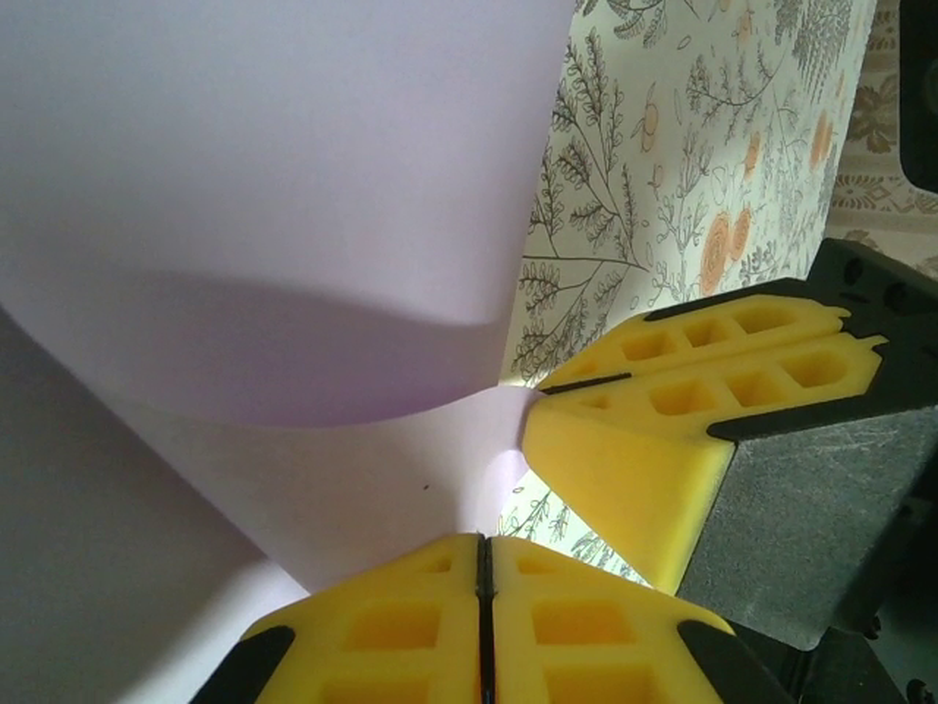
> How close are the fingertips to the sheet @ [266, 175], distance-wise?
About 67mm.
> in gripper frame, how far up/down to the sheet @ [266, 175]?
60mm up.
